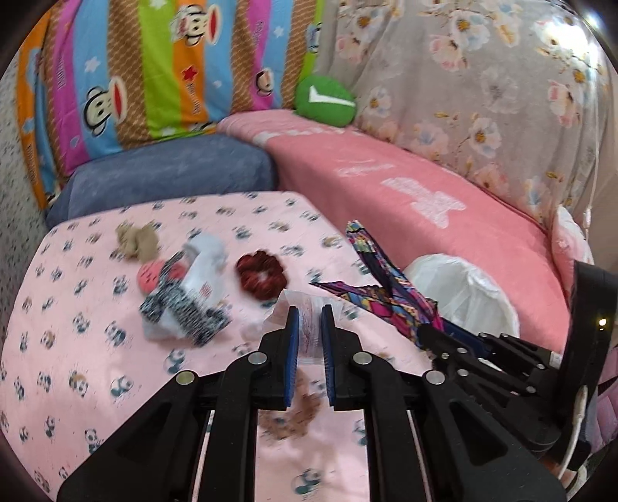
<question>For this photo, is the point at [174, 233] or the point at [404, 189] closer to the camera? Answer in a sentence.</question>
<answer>The point at [174, 233] is nearer the lens.</answer>
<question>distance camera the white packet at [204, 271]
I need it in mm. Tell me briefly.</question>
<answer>About 270 millimetres.</answer>
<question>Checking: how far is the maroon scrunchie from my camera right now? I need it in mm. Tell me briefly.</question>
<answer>Depth: 319 millimetres.</answer>
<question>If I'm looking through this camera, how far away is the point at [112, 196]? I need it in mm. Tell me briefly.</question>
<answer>454 millimetres, roughly.</answer>
